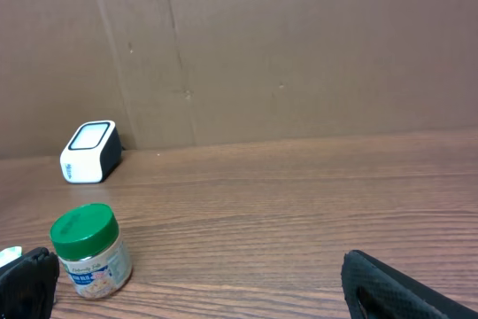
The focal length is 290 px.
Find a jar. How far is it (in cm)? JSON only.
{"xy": [85, 234], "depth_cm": 28.3}
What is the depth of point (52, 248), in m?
0.40
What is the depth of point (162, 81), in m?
0.61
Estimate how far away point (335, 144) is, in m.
0.56
